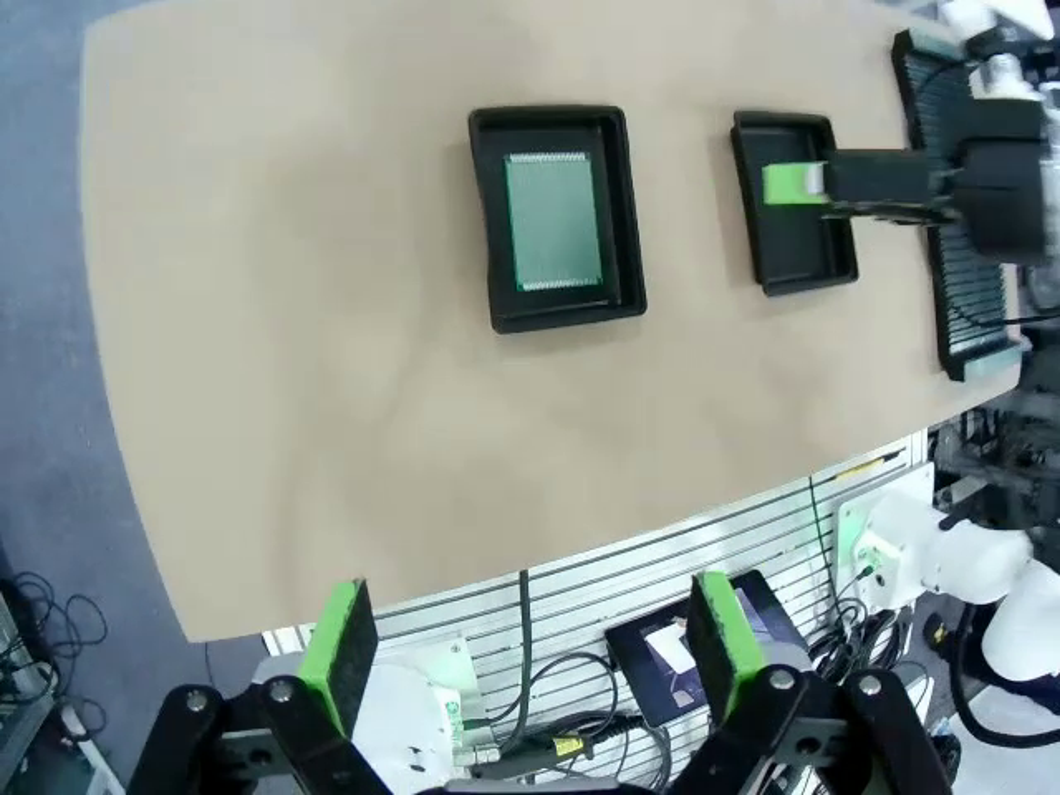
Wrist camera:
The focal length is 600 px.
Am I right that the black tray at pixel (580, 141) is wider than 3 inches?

Yes.

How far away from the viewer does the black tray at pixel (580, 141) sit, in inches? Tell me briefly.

I'd say 19.8 inches.

